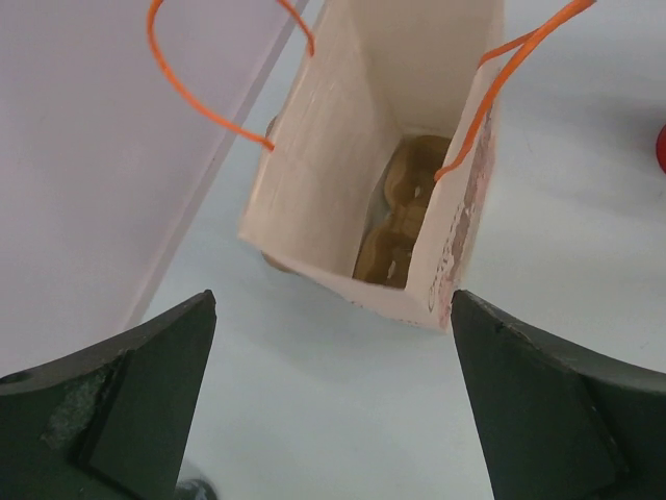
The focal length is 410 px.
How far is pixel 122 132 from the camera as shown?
19.24 inches

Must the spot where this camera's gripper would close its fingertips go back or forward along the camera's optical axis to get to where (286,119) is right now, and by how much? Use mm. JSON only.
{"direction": "forward", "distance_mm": 123}

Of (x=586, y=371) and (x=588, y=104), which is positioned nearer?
(x=586, y=371)

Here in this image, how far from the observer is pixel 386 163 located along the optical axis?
0.46m

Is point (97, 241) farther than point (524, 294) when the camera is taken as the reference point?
Yes

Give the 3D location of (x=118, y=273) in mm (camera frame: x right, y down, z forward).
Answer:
(-299, 28, 553)

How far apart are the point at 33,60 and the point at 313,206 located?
31.4 cm

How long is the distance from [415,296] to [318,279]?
57mm

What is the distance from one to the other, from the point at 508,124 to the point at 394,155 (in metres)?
0.15

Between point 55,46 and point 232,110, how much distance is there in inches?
10.26

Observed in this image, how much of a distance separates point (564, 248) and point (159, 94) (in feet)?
1.70

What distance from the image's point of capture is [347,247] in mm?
420

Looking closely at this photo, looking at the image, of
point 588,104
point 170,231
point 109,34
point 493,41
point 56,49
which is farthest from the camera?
point 170,231

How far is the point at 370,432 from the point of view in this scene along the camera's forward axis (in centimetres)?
44.5

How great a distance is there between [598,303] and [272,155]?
1.192 ft

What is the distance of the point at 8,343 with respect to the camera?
1.499 ft

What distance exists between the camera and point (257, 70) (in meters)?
0.65

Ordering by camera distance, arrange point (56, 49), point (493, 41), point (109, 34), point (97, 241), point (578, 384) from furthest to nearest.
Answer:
1. point (97, 241)
2. point (109, 34)
3. point (56, 49)
4. point (493, 41)
5. point (578, 384)

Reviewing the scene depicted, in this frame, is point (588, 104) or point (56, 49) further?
point (588, 104)

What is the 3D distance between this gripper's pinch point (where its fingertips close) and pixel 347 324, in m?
0.34

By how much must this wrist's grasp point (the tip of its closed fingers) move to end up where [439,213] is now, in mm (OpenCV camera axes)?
(61, -41, 84)

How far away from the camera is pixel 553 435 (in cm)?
8.0

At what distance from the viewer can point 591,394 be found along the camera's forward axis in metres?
0.07

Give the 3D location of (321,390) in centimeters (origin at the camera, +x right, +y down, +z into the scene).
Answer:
(-1.8, 16.0, 47.4)

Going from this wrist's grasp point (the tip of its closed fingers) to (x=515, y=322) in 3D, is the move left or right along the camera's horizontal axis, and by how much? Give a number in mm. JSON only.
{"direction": "right", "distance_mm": 51}

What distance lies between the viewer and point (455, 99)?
0.37m

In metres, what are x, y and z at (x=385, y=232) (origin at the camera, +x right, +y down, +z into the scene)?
(0.055, -0.023, 0.457)
